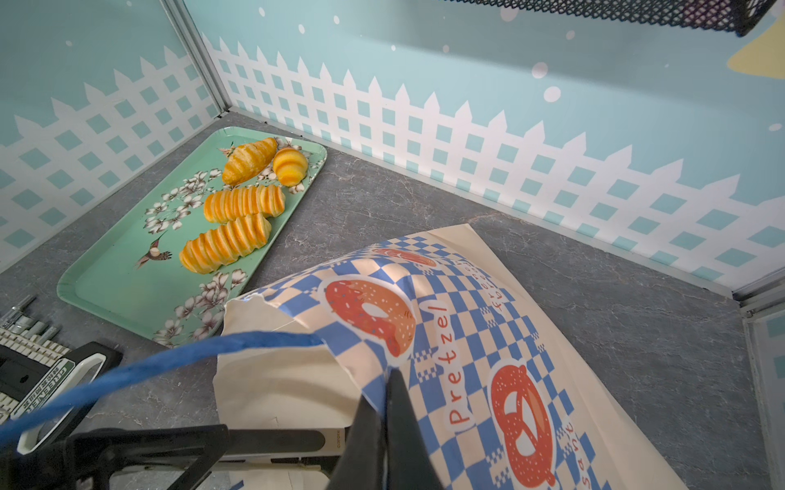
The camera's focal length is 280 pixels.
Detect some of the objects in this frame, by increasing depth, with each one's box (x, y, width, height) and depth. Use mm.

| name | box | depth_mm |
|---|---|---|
| yellow bread roll | [179, 214, 92, 60] | 451 |
| green floral tray | [57, 127, 270, 220] | 468 |
| yellow bread roll | [203, 185, 82, 38] | 502 |
| yellow bread roll | [273, 148, 35, 39] | 563 |
| yellow bread roll | [222, 138, 56, 47] | 570 |

